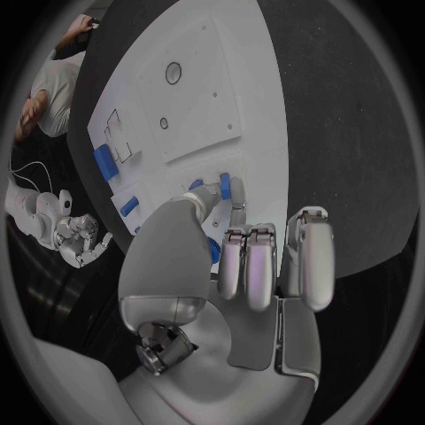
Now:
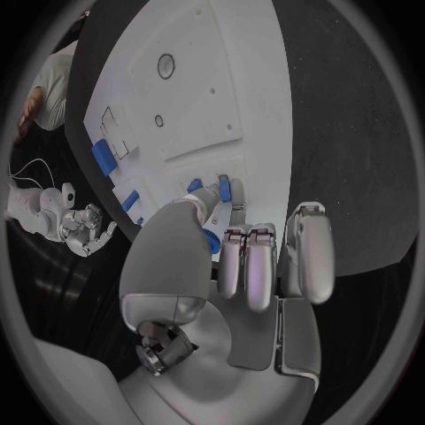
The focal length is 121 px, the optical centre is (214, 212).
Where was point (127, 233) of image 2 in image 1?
[122, 245]
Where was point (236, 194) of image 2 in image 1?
[237, 193]
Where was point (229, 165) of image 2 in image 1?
[230, 163]
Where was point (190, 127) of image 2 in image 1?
[193, 127]
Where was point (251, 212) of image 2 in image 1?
[251, 211]
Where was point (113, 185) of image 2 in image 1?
[112, 193]
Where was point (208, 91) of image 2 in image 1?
[211, 95]
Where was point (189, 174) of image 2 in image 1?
[191, 175]
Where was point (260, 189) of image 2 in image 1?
[260, 186]
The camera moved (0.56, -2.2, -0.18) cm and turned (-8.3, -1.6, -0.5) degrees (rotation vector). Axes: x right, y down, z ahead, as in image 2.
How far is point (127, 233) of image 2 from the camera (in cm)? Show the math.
Same point in image 1: (122, 245)
Lens distortion: too large to triangulate
Depth ≈ 46.2 cm
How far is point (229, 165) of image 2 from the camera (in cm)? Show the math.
Same point in image 1: (230, 163)
Lens distortion: too large to triangulate
Depth ≈ 12.4 cm
